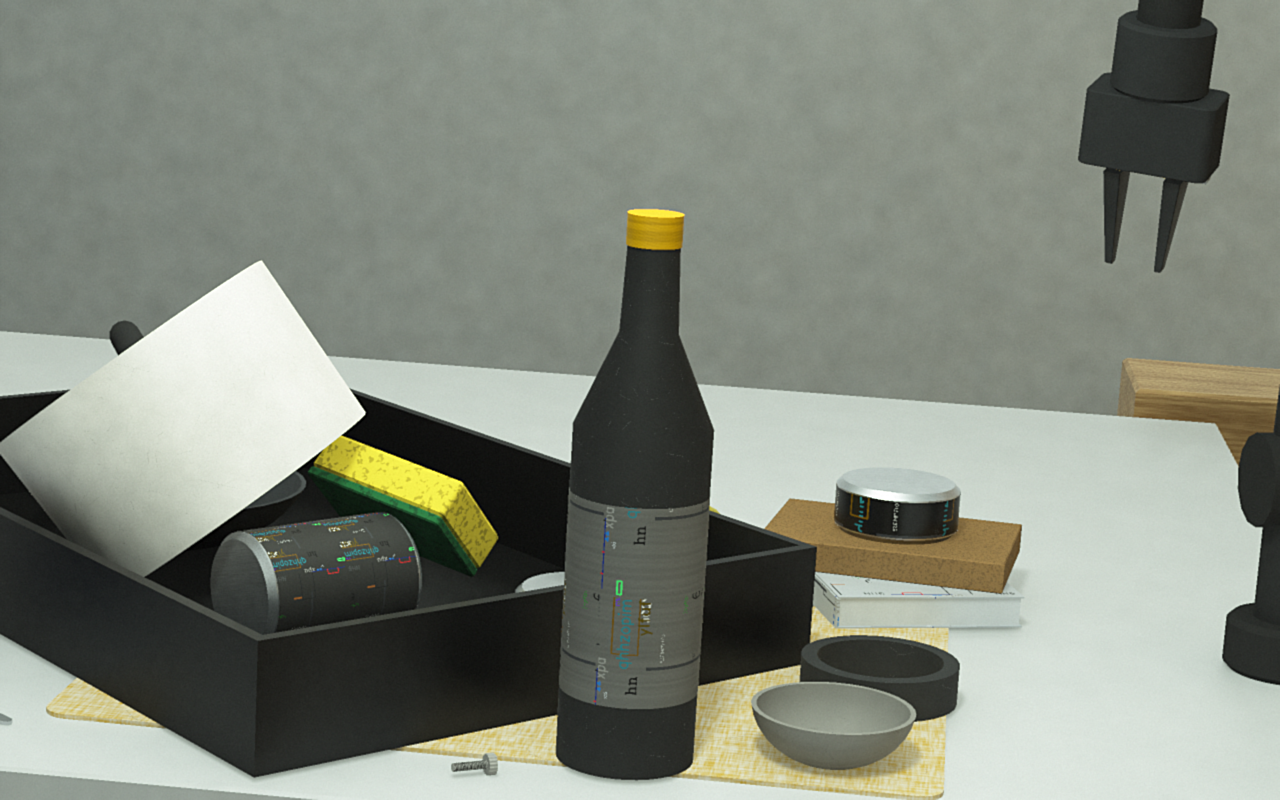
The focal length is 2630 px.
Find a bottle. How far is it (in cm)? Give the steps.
Position in the image: (637, 533)
Edges: (624, 779), (655, 210)
Size in the image = sqrt((655 - 624)**2 + (779 - 210)**2) = 570 px
Physical size ~ 30.5 cm
Depth = focal length * physical size / size in the image = 2630 * 30.5 / 570 = 140.7 cm
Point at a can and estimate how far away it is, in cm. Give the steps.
Position in the image: (316, 573)
Edges: (211, 588), (419, 559)
Size in the image = sqrt((419 - 211)**2 + (588 - 559)**2) = 210 px
Physical size ~ 12.6 cm
Depth = focal length * physical size / size in the image = 2630 * 12.6 / 210 = 157.8 cm
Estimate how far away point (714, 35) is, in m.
4.93
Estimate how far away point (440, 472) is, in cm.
191.1
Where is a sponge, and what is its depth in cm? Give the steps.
Position in the image: (408, 499)
Edges: (317, 458), (493, 545)
Size in the image = sqrt((493 - 317)**2 + (545 - 458)**2) = 196 px
Physical size ~ 12.4 cm
Depth = focal length * physical size / size in the image = 2630 * 12.4 / 196 = 166.4 cm
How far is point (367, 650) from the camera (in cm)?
141.4
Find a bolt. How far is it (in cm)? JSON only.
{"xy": [483, 764], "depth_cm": 141.0}
